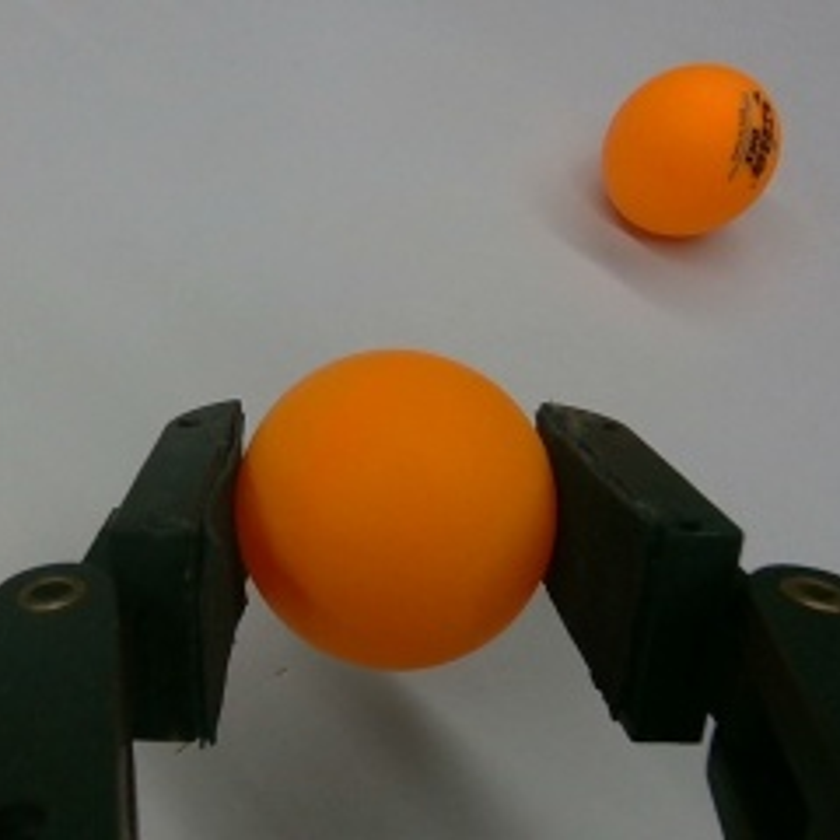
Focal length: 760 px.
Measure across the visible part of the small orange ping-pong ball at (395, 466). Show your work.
Real size ≈ 3.4 cm
Edges: (395, 351), (395, 666)
Apparent size = 666 − 351 = 315 px
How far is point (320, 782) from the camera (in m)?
0.130
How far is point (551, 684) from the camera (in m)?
0.140
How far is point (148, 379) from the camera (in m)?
0.166
